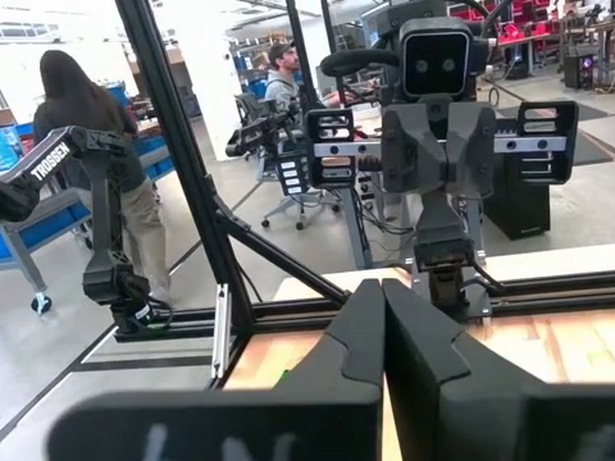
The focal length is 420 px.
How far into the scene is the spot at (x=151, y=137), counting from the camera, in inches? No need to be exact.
155
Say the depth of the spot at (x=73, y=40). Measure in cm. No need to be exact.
484
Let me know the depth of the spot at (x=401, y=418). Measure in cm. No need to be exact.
8
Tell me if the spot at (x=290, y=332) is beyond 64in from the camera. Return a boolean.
False
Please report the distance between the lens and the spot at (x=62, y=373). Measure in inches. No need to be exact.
91
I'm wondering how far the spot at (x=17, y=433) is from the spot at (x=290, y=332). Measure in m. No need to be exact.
1.88
